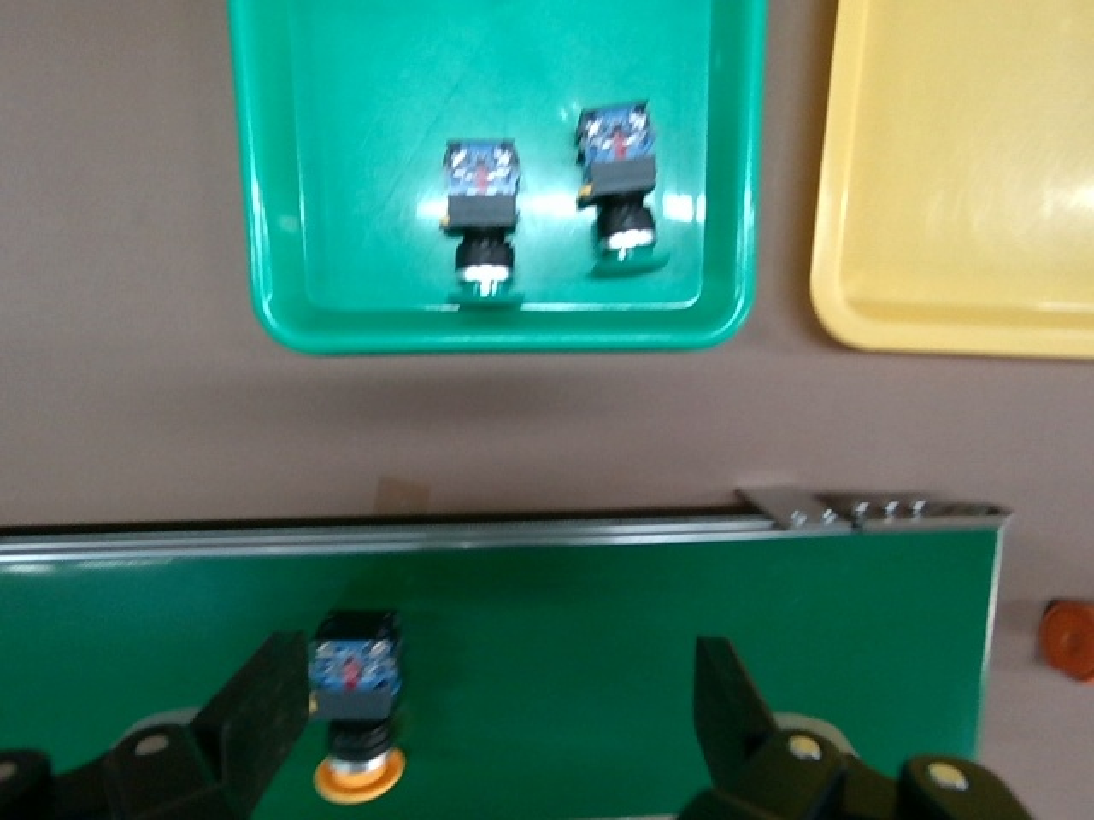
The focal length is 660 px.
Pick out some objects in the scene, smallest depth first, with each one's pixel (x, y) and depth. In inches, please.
green plastic tray: [546, 682], 12.5 in
green plastic tray: [347, 110], 13.1 in
yellow plastic tray: [956, 207], 13.9 in

